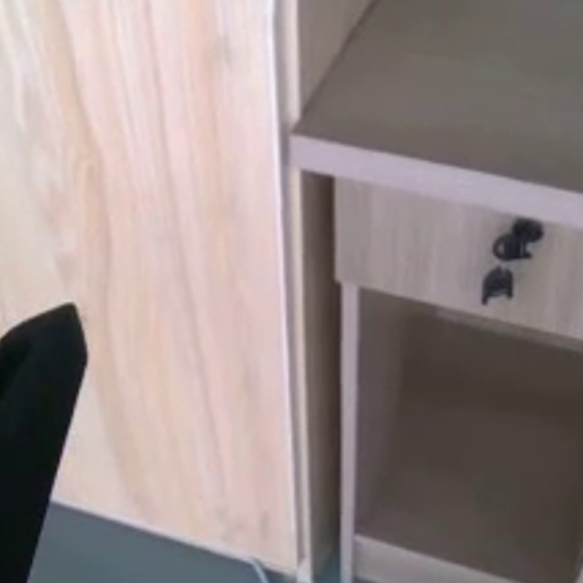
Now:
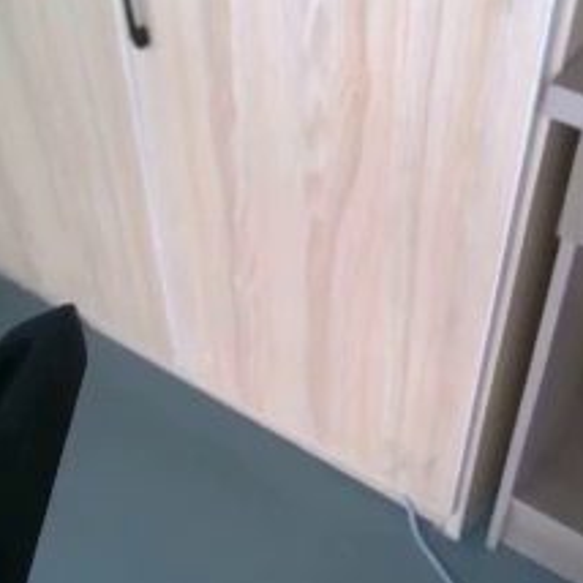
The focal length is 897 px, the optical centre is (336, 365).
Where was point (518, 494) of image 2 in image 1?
[361, 531]
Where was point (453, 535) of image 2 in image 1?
[306, 582]
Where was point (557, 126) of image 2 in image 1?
[308, 176]
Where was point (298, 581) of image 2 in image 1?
out of view
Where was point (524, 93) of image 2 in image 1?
[266, 148]
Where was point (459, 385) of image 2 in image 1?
[273, 443]
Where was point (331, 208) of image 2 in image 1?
[94, 289]
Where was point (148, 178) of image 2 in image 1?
out of view
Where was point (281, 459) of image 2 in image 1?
[112, 541]
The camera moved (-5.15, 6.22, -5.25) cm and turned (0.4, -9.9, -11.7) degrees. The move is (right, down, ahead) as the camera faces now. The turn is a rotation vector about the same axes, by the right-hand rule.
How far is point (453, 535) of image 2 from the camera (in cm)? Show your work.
Same point in image 1: (306, 582)
Lens distortion: small
Without the rotation = (306, 582) rotated by (-0.4, 9.9, 11.7) degrees = (416, 595)
Parallax in y = 595 - 535 = 60 px
Pixels from centre = 595 - 365 = 230 px
Depth = (focal length * move down - pixels from centre * move ahead) / parallax = (897 * 6.22 - 230 * (-5.25)) / 60 = (5579.34 - (-1207.5)) / 60 = 6786.84 / 60 = 113.1 cm
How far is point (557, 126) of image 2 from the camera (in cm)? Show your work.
Same point in image 1: (308, 176)
Lens distortion: small
Without the rotation = (308, 176) rotated by (-0.4, 9.9, 11.7) degrees = (502, 194)
Parallax in y = 194 - 126 = 68 px
Pixels from centre = 194 - 365 = -171 px
Depth = (focal length * move down - pixels from centre * move ahead) / parallax = (897 * 6.22 - (-171) * (-5.25)) / 68 = (5579.34 - 897.75) / 68 = 4681.59 / 68 = 68.8 cm
